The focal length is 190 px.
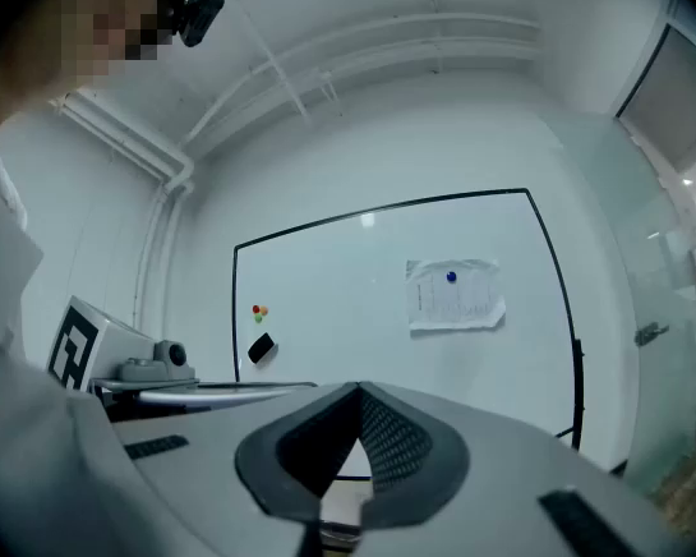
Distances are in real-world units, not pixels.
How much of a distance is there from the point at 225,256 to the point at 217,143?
54.18 inches

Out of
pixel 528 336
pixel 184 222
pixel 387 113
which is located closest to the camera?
pixel 528 336

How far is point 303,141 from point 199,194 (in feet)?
4.175

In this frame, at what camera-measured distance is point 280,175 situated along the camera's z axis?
138.9 centimetres

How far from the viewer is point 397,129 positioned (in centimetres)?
117.6

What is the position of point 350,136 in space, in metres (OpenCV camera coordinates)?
(0.012, -1.076, 1.286)

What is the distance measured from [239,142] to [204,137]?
1.304ft

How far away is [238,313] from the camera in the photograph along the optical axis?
66.9 cm

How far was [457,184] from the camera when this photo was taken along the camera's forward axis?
3.086 feet

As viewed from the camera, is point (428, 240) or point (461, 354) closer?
point (461, 354)

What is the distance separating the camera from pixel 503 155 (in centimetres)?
89.1

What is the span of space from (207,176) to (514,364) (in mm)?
2820

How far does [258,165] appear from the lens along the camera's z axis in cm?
152.7

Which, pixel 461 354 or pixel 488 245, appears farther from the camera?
pixel 488 245

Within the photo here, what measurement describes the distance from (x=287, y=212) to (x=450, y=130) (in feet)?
4.077

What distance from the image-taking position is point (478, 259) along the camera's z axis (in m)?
0.526

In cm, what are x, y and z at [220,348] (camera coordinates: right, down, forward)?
(-89.1, 47.0, 115.4)

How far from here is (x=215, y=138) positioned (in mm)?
1550

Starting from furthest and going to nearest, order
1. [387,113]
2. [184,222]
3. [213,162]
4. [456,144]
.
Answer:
[213,162] → [184,222] → [387,113] → [456,144]

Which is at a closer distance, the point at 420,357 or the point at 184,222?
the point at 420,357

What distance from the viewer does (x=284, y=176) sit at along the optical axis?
1369mm

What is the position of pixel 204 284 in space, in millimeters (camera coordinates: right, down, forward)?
(-1136, 31, 1342)

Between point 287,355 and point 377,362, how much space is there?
0.289 metres
